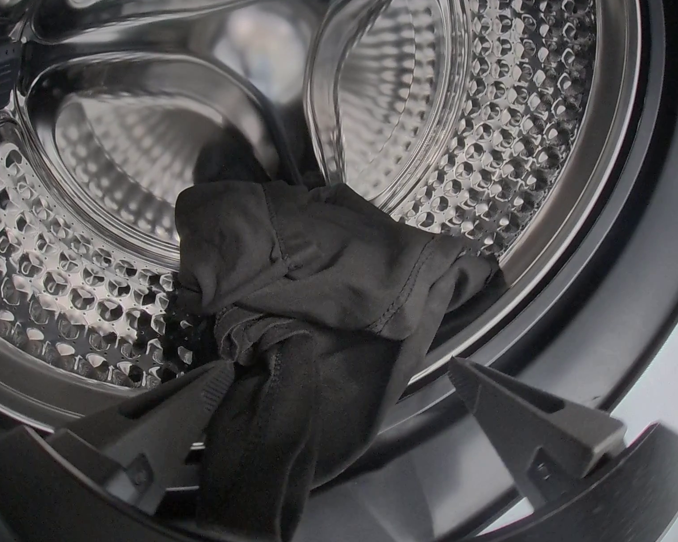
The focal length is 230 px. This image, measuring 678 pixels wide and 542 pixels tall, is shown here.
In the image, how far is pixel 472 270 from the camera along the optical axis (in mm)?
125

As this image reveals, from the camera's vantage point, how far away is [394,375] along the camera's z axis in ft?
0.34

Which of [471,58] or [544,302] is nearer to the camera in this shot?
[544,302]

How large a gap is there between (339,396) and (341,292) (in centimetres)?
5.1

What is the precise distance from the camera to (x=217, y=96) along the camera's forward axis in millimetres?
148

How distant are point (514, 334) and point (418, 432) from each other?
67 millimetres

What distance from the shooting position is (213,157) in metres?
0.19

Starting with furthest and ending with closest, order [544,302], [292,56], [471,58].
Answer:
[471,58] → [292,56] → [544,302]

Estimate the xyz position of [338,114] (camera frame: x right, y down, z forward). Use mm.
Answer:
(0, -155, 199)

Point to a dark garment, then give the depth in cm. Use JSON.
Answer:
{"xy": [310, 261], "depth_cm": 12.8}

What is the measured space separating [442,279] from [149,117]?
26.5 cm

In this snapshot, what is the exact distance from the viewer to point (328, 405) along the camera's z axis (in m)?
0.10

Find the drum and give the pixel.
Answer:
(87, 288)

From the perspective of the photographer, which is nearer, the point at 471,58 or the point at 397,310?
the point at 397,310

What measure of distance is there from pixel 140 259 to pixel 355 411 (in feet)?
0.84

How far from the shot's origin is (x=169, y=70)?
0.376 ft

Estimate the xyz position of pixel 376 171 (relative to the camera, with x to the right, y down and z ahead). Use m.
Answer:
(0.051, -0.133, 0.293)

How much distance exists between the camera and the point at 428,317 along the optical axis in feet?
0.39

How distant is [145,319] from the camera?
0.17 metres
